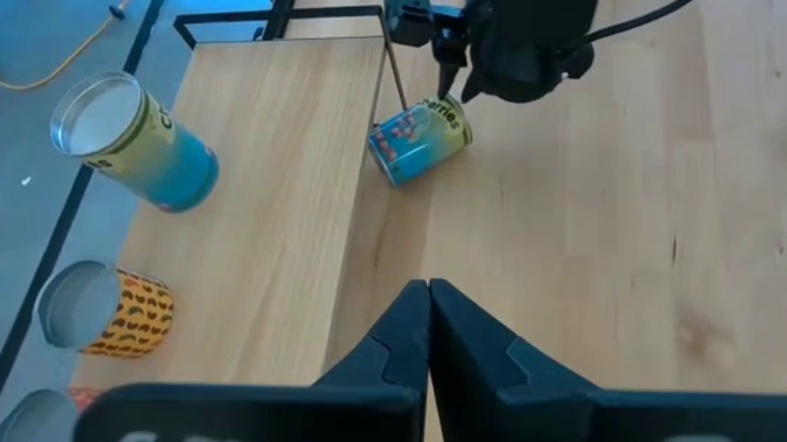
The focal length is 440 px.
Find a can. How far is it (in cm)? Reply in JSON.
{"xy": [115, 129], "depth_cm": 29.0}
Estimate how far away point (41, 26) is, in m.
2.25
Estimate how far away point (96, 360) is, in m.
0.34
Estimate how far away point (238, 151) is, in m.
0.38
